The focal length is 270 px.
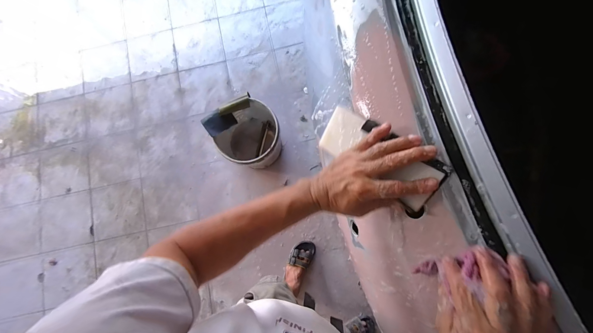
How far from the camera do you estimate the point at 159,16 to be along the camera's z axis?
5.464 ft

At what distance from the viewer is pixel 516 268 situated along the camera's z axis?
1.000 ft

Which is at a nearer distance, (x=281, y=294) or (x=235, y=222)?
(x=235, y=222)

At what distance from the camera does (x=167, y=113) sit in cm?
156.2

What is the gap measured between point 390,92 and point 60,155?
1.894 meters

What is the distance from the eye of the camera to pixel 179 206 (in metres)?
1.450

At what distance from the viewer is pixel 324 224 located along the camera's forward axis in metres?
1.389

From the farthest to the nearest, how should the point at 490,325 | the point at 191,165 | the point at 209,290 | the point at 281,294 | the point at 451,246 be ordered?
1. the point at 191,165
2. the point at 209,290
3. the point at 281,294
4. the point at 451,246
5. the point at 490,325

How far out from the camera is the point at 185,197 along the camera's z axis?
1.457 meters

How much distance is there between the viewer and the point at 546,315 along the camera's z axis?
0.289m

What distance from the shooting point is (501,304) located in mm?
285

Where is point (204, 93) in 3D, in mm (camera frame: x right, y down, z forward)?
(-537, -428, 1555)

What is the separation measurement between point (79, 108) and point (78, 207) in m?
0.596

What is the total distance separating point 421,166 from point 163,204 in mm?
1440

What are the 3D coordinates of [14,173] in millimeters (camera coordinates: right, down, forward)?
(-1611, 41, 1524)

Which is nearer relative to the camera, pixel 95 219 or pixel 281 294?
pixel 281 294

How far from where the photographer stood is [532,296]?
29.3 cm

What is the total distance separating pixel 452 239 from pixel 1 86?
241.7cm

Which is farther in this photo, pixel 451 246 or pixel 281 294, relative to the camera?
pixel 281 294

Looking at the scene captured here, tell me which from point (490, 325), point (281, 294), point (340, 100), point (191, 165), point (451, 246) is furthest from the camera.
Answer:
point (191, 165)

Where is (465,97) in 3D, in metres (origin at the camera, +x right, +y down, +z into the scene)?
(0.216, -0.088, 0.341)

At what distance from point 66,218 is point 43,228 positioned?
115 millimetres

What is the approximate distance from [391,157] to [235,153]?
1127 mm
